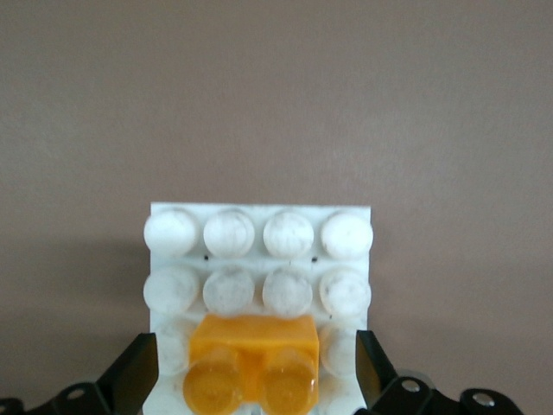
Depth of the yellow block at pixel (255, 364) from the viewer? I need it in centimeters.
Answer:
About 15.3 centimeters
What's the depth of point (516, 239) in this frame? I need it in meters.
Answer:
About 0.197 meters
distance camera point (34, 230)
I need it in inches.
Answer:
About 7.7 inches
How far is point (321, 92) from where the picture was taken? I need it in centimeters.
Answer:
About 19.5 centimeters
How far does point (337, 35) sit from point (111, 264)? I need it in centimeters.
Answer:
About 18.9 centimeters
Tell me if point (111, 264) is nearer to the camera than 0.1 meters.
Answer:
No
